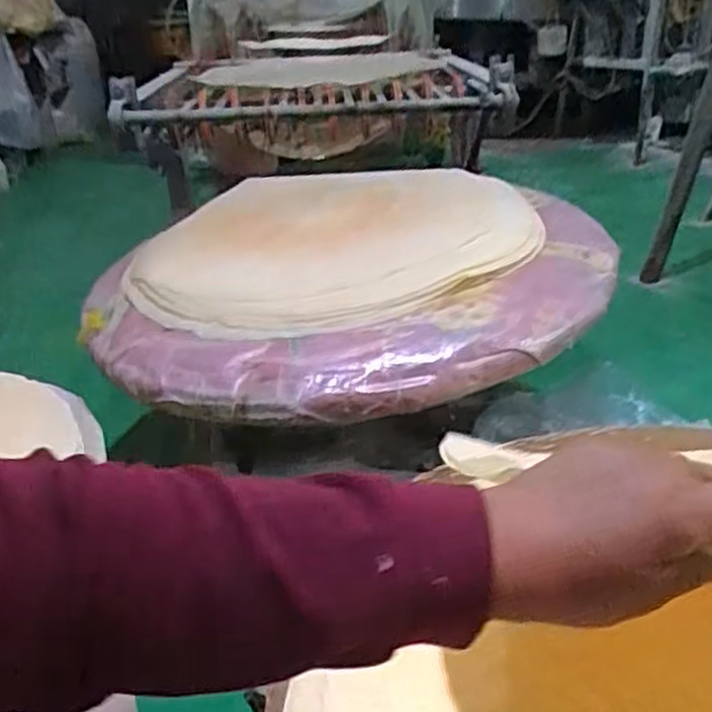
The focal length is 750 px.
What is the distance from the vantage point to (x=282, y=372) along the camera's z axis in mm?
898

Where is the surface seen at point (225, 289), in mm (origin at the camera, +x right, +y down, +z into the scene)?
(-182, -93, 1049)

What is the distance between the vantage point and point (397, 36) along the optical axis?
8.269 feet

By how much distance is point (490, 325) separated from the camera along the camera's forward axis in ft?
2.979

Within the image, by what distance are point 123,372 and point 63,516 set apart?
0.692 m

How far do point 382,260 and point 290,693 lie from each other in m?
0.609

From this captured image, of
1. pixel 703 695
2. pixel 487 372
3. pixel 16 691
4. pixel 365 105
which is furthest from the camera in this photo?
pixel 365 105

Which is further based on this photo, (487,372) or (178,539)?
(487,372)

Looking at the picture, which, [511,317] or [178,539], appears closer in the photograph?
[178,539]

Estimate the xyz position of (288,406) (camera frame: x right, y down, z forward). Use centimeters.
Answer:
(-7.8, 5.9, 86.3)

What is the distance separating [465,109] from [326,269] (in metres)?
0.629

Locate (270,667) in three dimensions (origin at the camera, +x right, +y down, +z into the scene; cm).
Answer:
(-3.6, 13.3, 32.0)

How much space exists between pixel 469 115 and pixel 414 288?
0.647 meters

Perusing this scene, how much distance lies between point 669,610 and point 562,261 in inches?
22.60

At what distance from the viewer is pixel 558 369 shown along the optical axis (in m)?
1.567

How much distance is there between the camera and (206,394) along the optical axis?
0.888 m

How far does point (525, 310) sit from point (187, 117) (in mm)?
869

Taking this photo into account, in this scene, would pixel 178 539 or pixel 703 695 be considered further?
pixel 703 695

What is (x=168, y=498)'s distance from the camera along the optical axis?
1.093 ft

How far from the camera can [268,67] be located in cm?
185.6

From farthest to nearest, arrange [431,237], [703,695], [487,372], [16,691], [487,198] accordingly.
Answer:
[487,198], [431,237], [487,372], [703,695], [16,691]

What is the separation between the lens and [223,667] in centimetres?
31.9

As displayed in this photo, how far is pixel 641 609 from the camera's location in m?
0.317
